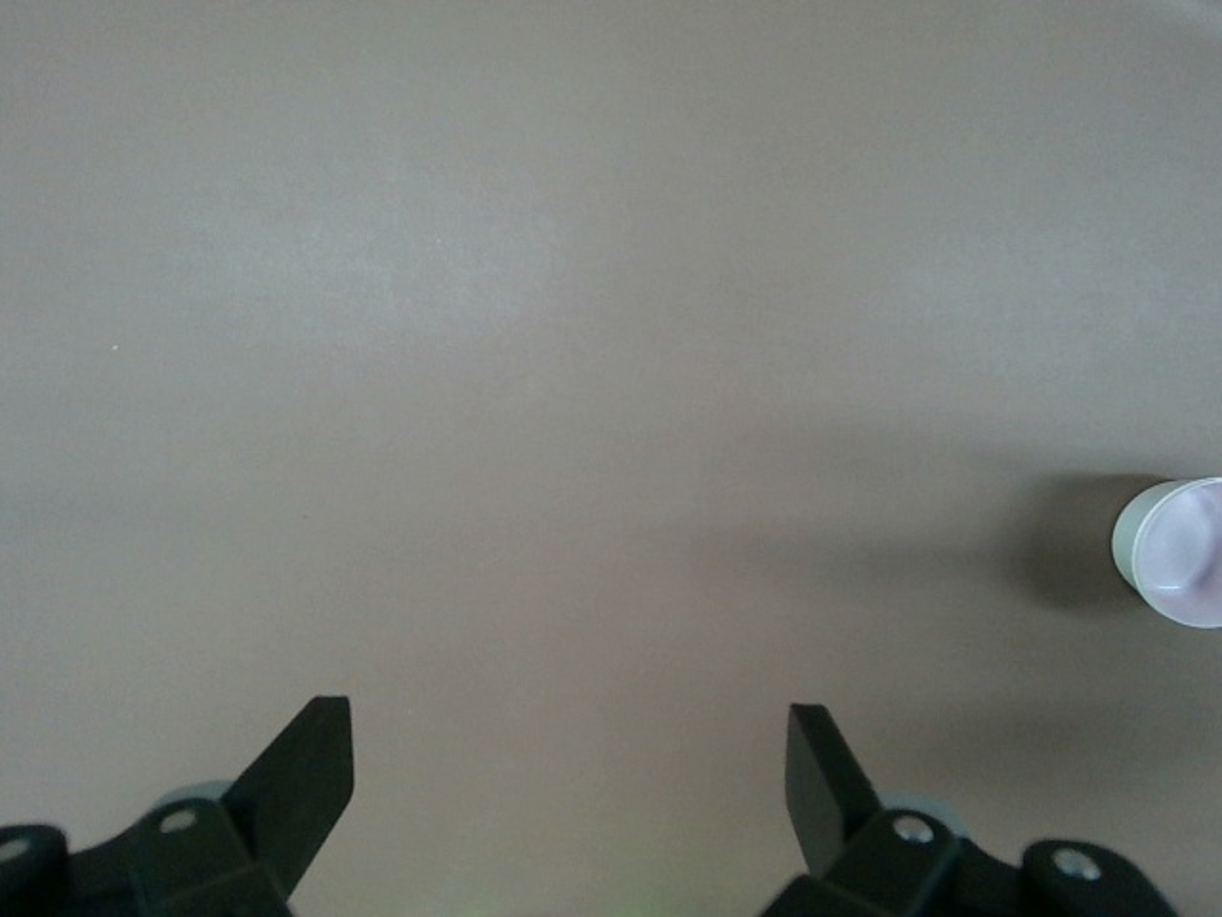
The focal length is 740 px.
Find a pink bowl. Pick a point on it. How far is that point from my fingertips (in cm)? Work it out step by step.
Where the fingertips would meet: pixel (570, 746), depth ≈ 16.4 cm
Pink bowl: pixel (1188, 553), depth ≈ 58.8 cm
Ahead = object depth - fingertip depth = 58.8 - 16.4 = 42.4 cm
Right of the fingertips ≈ 46.9 cm
Down from the fingertips ≈ 0.7 cm
Distance = sqrt(ahead^2 + right^2 + down^2) = sqrt(42.4^2 + 46.9^2 + 0.7^2) = 63.2 cm
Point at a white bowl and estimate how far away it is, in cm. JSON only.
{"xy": [1127, 541], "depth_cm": 59.0}
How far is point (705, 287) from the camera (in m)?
0.593
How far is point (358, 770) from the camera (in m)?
0.659
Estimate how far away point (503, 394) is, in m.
0.608
